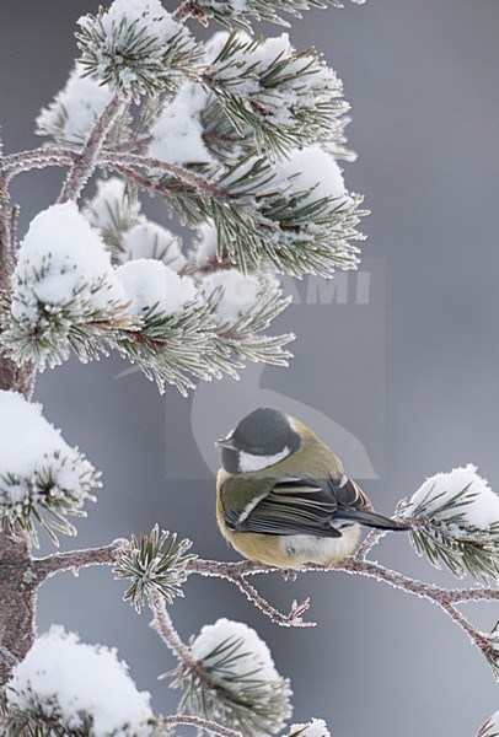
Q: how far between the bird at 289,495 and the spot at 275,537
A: About 3.0 cm.
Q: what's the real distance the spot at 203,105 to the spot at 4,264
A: About 12.6 cm.
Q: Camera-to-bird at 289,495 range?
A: About 81.6 cm.
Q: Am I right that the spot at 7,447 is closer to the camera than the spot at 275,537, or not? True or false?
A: True.
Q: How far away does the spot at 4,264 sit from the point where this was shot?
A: About 67.2 cm.
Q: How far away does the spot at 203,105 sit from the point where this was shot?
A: About 71.9 cm.
